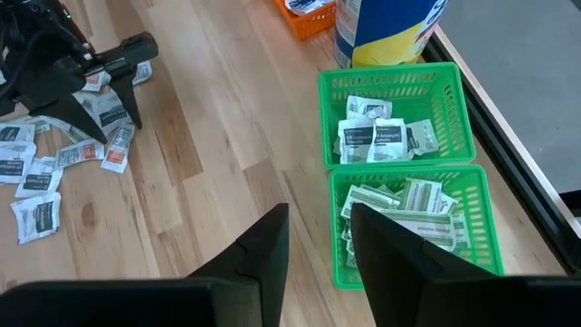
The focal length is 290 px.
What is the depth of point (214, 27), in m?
0.421
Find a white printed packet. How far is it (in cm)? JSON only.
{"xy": [34, 210], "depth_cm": 36.0}
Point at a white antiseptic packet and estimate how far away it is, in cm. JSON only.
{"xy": [113, 163], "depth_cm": 37.5}
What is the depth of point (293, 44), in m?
0.404
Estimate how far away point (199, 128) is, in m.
0.381
